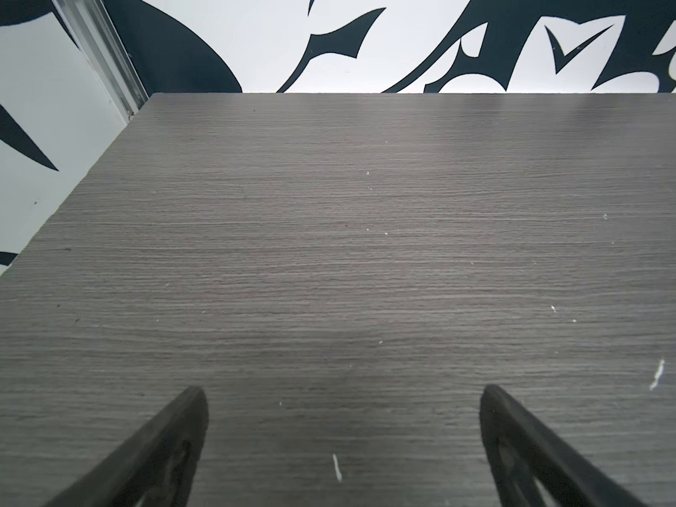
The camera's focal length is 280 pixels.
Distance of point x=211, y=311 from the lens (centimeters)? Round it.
19 cm
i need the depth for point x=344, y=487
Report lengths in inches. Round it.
5 in
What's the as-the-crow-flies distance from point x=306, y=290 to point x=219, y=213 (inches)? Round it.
4 in
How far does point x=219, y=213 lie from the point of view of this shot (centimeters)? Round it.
25 cm
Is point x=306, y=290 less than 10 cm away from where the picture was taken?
no
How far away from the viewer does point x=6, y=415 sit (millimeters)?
153 mm
